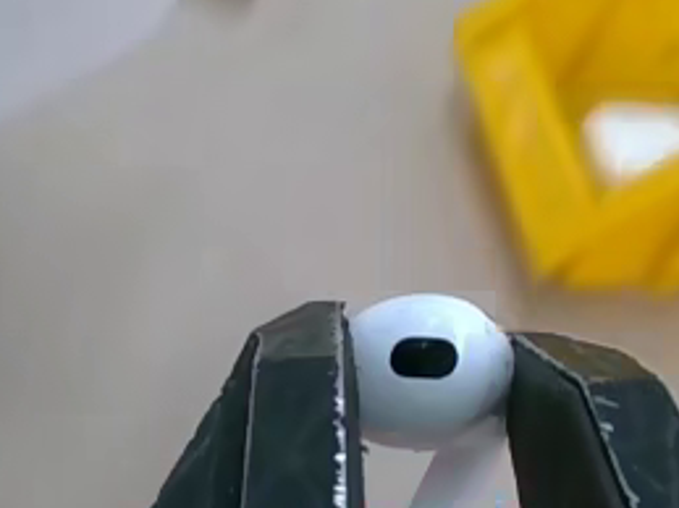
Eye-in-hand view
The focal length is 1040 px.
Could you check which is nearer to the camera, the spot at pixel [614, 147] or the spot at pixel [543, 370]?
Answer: The spot at pixel [543, 370]
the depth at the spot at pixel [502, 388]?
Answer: 9.4 cm
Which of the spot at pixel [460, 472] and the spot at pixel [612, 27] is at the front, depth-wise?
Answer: The spot at pixel [460, 472]
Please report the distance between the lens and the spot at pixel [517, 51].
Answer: 36.3 cm
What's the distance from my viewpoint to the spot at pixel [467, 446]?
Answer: 10.0 cm
